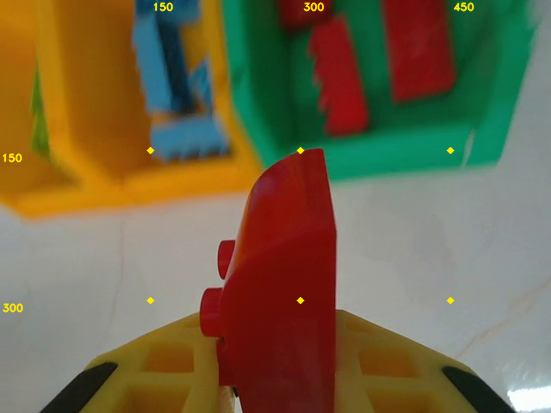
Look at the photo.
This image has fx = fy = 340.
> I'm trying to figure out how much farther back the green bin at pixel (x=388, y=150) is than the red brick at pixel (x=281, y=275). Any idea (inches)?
approx. 4.7 inches
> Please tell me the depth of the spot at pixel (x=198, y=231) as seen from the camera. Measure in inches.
approx. 10.6 inches
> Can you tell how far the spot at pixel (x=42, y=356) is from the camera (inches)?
approx. 13.7 inches
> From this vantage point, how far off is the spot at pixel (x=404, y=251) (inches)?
approx. 8.4 inches
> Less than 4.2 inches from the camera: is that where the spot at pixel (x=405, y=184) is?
no
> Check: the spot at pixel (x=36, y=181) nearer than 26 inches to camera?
yes
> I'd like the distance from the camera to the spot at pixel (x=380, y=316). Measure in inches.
approx. 8.8 inches
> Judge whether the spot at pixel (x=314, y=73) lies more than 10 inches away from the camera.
no
